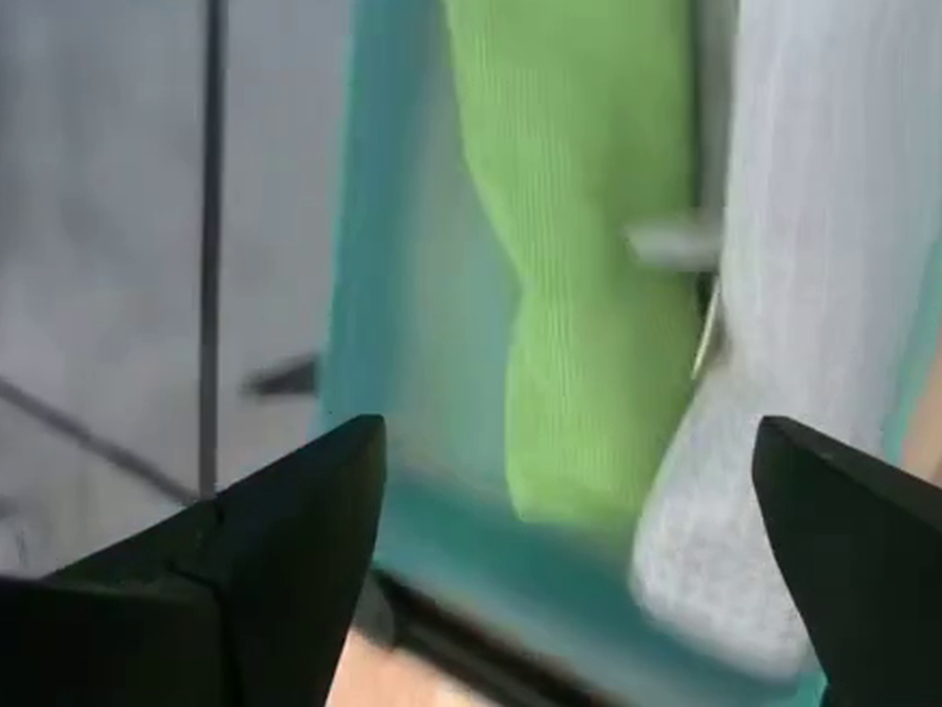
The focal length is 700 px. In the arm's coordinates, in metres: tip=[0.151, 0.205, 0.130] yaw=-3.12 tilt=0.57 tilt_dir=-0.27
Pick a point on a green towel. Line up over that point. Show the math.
Green towel: at (568, 212)
Where the gripper would land: (725, 343)
Offset right in the image ~ -0.055 m
Offset up in the image ~ 0.032 m
Image right, in the arm's axes = (cos(yaw), sin(yaw)) = (cos(-3.12), sin(-3.12)) = (-1.000, -0.022)
Image up, in the arm's axes = (-sin(yaw), cos(yaw)) = (0.022, -1.000)
Move = offset right * image right + offset up * image up = -0.055 * (-1.000, -0.022) + 0.032 * (0.022, -1.000) = (0.056, -0.031) m
New position = tip + move = (0.151, 0.205) + (0.056, -0.031) = (0.207, 0.174) m
Distance to move = sqrt(0.056**2 + (-0.031)**2) = 0.064 m
Lined up to begin with (within 0.02 m)? 0.064 >= 0.02, so no
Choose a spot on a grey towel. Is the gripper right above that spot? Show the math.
Grey towel: at (828, 212)
Where the gripper would land: (725, 343)
Offset right in the image ~ 0.023 m
Offset up in the image ~ 0.034 m
Image right, in the arm's axes = (cos(yaw), sin(yaw)) = (cos(-3.12), sin(-3.12)) = (-1.000, -0.022)
Image up, in the arm's axes = (-sin(yaw), cos(yaw)) = (0.022, -1.000)
Move = offset right * image right + offset up * image up = 0.023 * (-1.000, -0.022) + 0.034 * (0.022, -1.000) = (-0.022, -0.035) m
New position = tip + move = (0.151, 0.205) + (-0.022, -0.035) = (0.129, 0.170) m
Distance to move = sqrt((-0.022)**2 + (-0.035)**2) = 0.041 m
Lined up (within 0.02 m)? 0.041 >= 0.02, so no
